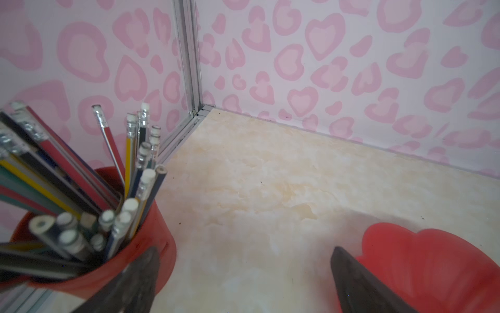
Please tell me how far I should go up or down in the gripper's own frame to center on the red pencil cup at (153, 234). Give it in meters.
It's 0.041 m down.
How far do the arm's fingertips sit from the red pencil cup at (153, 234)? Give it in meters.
It measures 0.103 m.
